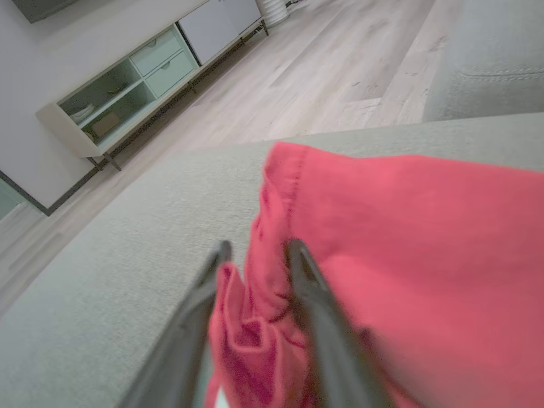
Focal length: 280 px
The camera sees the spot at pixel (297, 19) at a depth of 8.7 feet.
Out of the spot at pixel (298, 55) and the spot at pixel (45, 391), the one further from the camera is the spot at pixel (298, 55).
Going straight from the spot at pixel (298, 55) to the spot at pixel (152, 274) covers 6.3 feet.
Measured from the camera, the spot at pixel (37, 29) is 5.2 feet away.
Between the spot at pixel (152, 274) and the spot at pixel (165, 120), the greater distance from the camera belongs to the spot at pixel (165, 120).
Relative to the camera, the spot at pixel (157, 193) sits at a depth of 1.2 feet.
